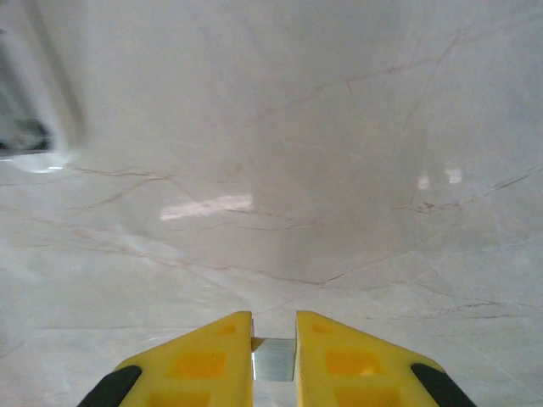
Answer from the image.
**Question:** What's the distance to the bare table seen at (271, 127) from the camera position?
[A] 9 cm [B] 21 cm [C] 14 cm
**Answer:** [A] 9 cm

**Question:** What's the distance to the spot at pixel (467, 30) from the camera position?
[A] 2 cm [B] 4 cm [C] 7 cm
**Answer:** [C] 7 cm

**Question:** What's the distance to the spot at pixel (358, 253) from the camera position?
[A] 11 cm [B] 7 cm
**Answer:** [A] 11 cm

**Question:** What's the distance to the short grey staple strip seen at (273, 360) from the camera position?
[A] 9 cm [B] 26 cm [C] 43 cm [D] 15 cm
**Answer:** [A] 9 cm

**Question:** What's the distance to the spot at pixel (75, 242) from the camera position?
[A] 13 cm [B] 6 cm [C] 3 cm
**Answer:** [A] 13 cm

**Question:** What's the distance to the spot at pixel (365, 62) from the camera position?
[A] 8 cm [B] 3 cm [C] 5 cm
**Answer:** [A] 8 cm

